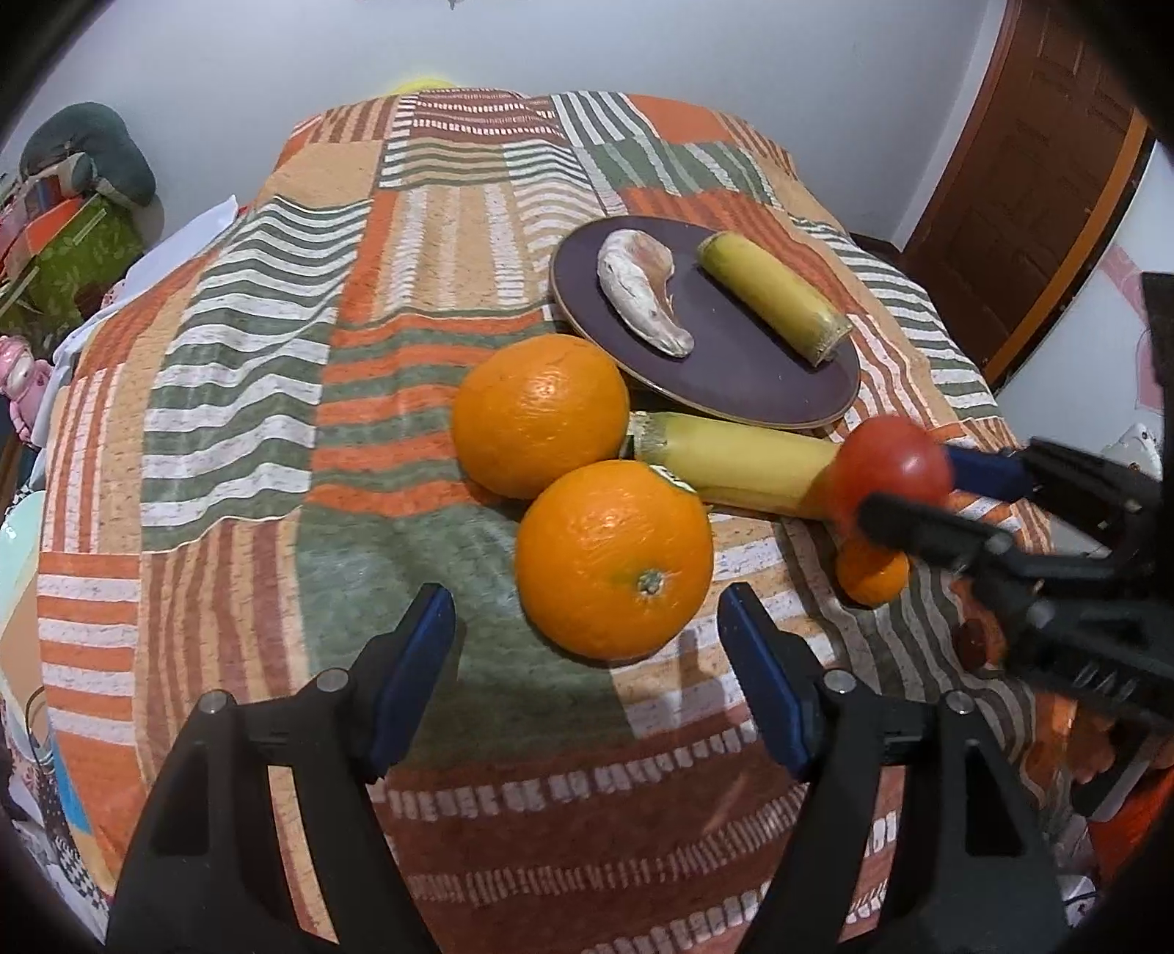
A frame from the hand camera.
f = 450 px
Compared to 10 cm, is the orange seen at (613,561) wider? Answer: no
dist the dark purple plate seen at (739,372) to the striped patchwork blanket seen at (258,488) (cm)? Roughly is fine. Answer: around 24 cm
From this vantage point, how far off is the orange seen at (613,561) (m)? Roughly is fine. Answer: around 0.12 m
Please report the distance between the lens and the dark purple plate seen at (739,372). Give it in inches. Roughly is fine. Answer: around 9 in
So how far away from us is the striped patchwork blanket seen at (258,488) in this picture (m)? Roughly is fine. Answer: around 0.15 m
